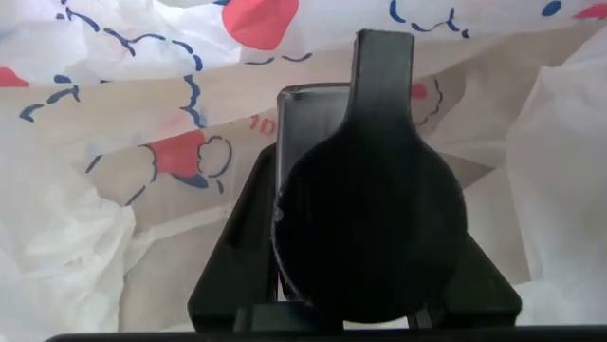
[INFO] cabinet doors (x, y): Not in the image
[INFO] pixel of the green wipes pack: Not in frame
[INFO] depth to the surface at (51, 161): 130 mm
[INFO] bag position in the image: (113, 113)
